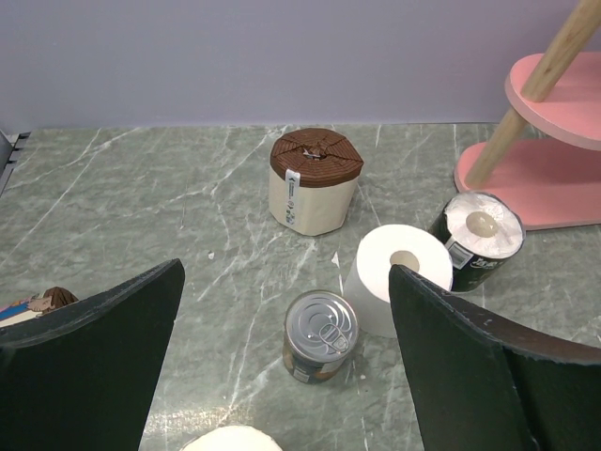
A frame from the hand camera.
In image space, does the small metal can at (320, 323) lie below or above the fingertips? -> Below
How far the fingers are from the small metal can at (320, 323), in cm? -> Approximately 23.2 cm
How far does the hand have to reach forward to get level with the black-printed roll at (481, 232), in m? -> Approximately 0.200 m
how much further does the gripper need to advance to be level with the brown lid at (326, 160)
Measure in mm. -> Approximately 293 mm
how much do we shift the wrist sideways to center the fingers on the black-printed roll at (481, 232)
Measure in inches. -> Right 8.8 in
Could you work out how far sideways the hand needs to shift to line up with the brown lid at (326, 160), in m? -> Right 0.037 m
